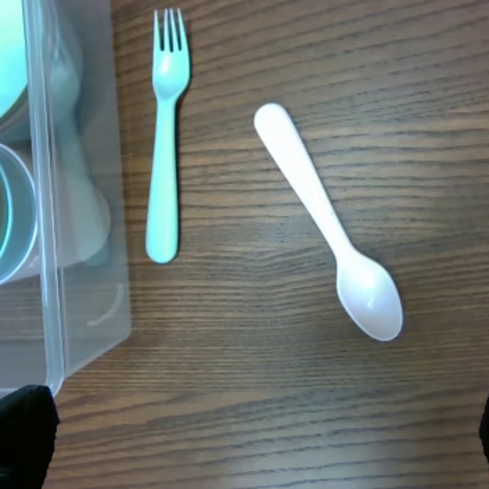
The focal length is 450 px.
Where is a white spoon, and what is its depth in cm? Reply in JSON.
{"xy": [366, 286], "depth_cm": 26.6}
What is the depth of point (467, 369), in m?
0.27
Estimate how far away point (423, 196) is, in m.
0.27
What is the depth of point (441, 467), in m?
0.27
